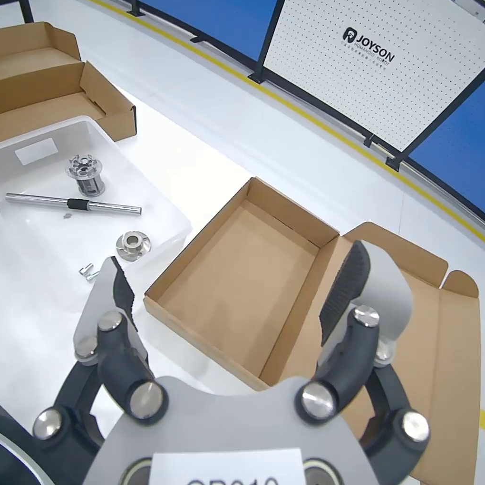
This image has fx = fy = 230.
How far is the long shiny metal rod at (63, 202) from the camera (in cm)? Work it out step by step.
Real size ~ 22.7 cm
Opposite edges: (5, 198), (141, 209)
Apparent size = sqrt((141 - 5)**2 + (209 - 198)**2) = 136 px
Depth = focal length * real size / apparent size = 230 * 22.7 / 136 = 38.4 cm
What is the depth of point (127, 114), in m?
0.464
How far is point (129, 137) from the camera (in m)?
0.503
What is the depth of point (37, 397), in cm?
25.5
